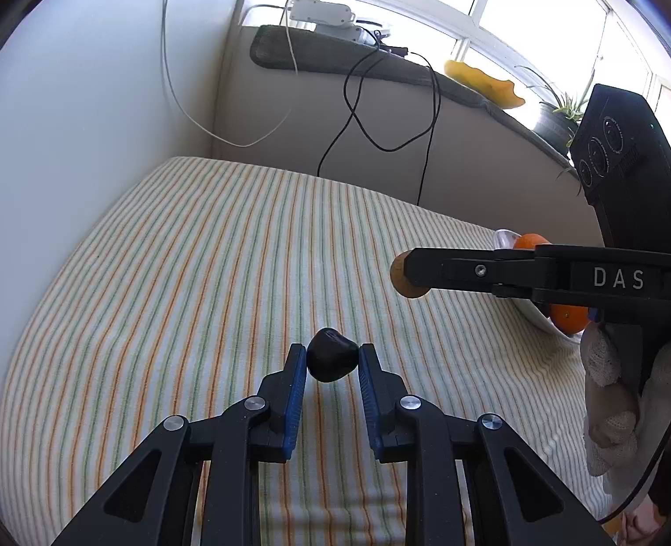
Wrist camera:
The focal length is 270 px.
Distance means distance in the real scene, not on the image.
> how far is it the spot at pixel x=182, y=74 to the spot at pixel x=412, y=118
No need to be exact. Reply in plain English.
From the spot at pixel x=182, y=74 to the spot at pixel x=412, y=118 it is 37 cm.
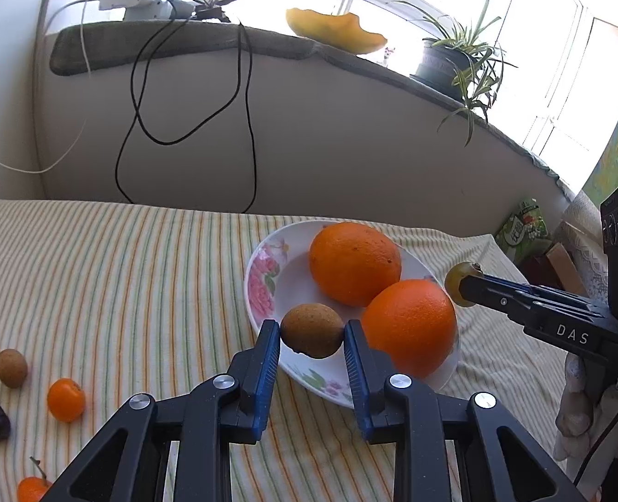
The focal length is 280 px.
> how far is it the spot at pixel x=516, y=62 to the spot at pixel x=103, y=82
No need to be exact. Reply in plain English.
From the spot at pixel x=516, y=62 to the spot at pixel x=103, y=82 it is 189 cm.
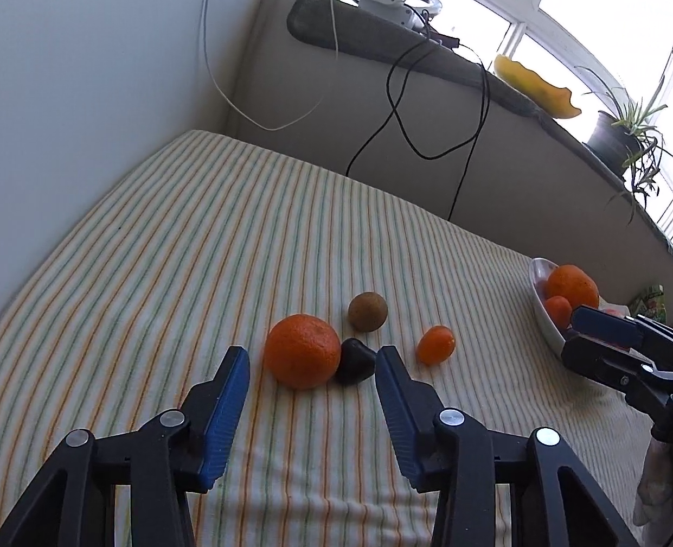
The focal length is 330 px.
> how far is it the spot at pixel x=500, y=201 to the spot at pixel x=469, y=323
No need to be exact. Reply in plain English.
From the spot at pixel x=500, y=201 to the spot at pixel x=469, y=323 it is 40 cm.
